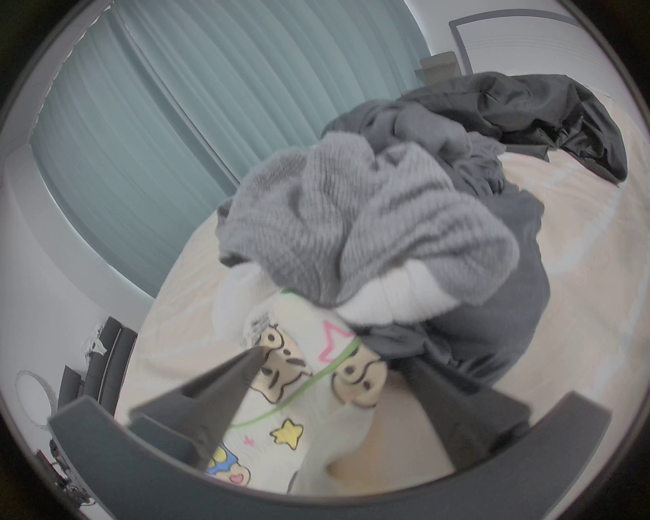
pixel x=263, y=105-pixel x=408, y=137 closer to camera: pixel x=408, y=137
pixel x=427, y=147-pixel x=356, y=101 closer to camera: pixel x=427, y=147
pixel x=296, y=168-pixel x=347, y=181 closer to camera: pixel x=347, y=181
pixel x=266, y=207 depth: 10.3 cm
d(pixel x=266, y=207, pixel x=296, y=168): 4.0 cm
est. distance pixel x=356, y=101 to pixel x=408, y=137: 123.5 cm
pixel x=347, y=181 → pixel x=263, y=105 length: 116.6 cm
